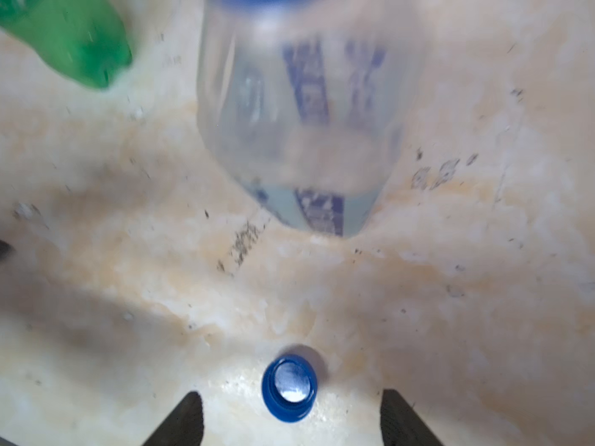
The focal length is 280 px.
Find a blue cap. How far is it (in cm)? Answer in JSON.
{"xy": [288, 382], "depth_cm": 17.2}
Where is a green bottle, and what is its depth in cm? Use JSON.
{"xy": [73, 32], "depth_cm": 18.3}
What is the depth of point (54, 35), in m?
0.178
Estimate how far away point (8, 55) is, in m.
0.252
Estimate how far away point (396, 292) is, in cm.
17.0
